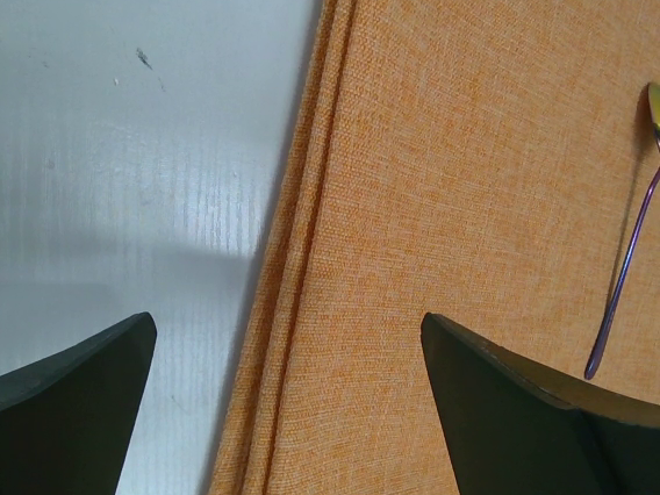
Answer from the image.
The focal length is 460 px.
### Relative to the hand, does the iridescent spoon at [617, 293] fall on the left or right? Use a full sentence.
To line up with the iridescent spoon at [617, 293], the gripper must shift right.

